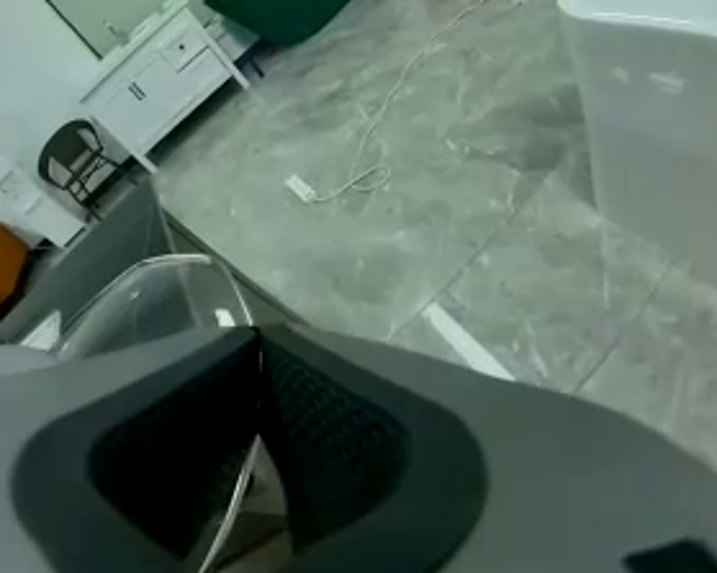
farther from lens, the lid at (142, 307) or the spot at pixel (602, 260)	The spot at pixel (602, 260).
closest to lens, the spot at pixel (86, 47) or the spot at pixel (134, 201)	The spot at pixel (134, 201).
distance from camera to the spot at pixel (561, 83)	1163mm.
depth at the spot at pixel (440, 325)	1051mm.
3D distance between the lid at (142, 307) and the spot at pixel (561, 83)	1395mm.
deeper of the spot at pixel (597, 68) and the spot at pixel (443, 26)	The spot at pixel (443, 26).
